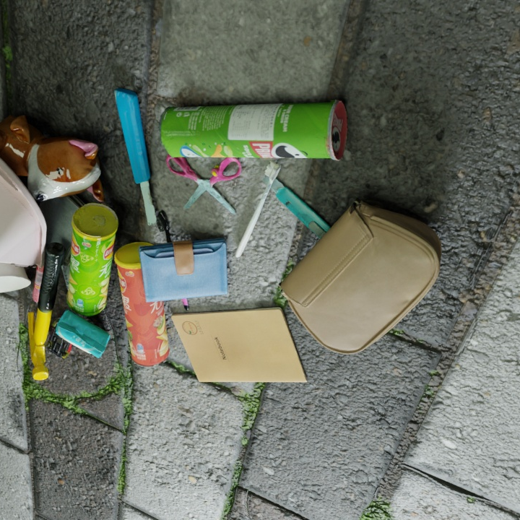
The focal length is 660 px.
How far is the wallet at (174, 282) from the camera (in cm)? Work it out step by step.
Edge pixels: (142, 274), (227, 266)
Physical size ~ 13.1 cm
Apparent size = sqrt((227 - 142)**2 + (274 - 266)**2) = 85 px
Depth = focal length * physical size / apparent size = 660 * 13.1 / 85 = 101.7 cm
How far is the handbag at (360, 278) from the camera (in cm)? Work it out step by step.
Edge pixels: (421, 221), (313, 337)
Physical size ~ 20.9 cm
Apparent size = sqrt((421 - 313)**2 + (337 - 221)**2) = 158 px
Depth = focal length * physical size / apparent size = 660 * 20.9 / 158 = 87.3 cm
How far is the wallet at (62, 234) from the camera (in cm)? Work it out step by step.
Edge pixels: (53, 199), (66, 264)
Physical size ~ 11.2 cm
Apparent size = sqrt((66 - 53)**2 + (264 - 199)**2) = 66 px
Depth = focal length * physical size / apparent size = 660 * 11.2 / 66 = 112.0 cm
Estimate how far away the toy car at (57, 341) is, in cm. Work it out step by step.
Edge pixels: (48, 332), (68, 354)
Physical size ~ 5.9 cm
Apparent size = sqrt((68 - 48)**2 + (354 - 332)**2) = 30 px
Depth = focal length * physical size / apparent size = 660 * 5.9 / 30 = 129.8 cm
